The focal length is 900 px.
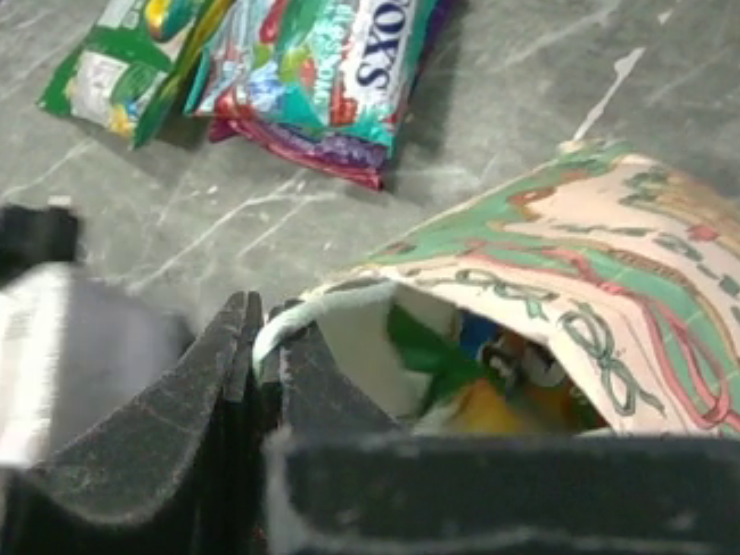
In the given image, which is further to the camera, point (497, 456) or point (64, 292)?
point (64, 292)

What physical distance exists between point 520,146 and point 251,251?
18.4cm

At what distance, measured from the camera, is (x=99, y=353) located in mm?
151

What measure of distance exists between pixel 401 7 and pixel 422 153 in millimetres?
91

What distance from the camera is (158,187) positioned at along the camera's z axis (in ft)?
2.058

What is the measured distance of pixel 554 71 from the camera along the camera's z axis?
551 mm

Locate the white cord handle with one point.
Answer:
(283, 328)

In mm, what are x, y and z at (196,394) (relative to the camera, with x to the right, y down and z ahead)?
(-20, 13, 102)

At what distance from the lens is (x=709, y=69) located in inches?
20.46

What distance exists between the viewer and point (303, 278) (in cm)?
56.7

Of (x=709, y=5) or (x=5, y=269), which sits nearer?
(x=5, y=269)

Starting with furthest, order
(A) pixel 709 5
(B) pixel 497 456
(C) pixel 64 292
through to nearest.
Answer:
(A) pixel 709 5
(C) pixel 64 292
(B) pixel 497 456

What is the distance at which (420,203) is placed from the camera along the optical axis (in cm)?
55.5

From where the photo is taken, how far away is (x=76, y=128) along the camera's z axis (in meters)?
0.671

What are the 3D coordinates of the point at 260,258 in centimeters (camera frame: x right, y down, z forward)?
(-7.2, -1.3, 58.2)

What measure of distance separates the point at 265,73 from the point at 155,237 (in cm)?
14.8

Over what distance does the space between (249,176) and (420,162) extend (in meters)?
0.121

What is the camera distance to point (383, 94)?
520 millimetres
